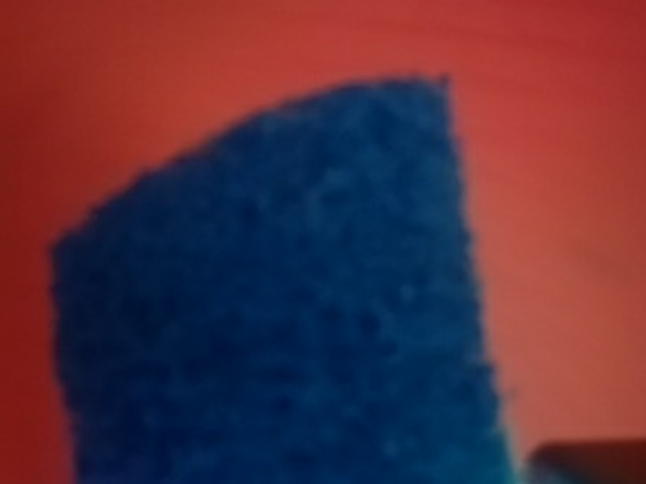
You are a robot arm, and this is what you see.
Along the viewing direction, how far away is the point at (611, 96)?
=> 0.133 m.
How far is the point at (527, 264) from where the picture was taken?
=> 0.132 m.
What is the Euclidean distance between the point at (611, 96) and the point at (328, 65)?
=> 0.052 m.
